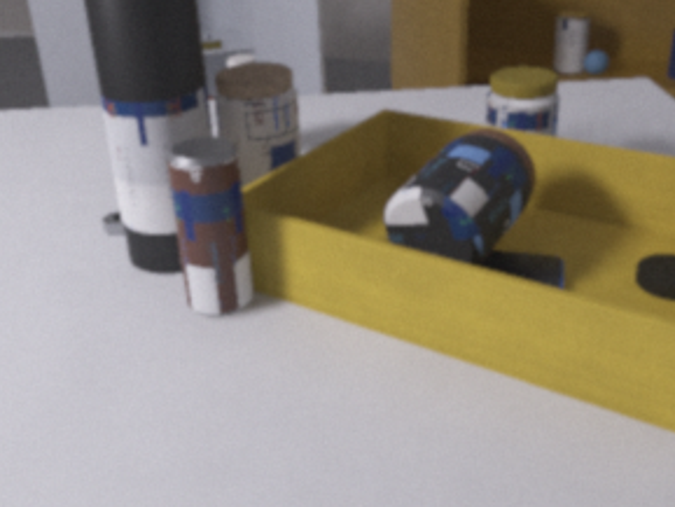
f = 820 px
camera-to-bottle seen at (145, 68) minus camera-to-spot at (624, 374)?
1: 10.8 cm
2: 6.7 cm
1
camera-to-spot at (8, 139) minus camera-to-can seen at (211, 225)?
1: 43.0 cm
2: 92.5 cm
1
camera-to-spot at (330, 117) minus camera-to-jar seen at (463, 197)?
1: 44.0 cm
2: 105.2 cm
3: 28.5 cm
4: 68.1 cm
1
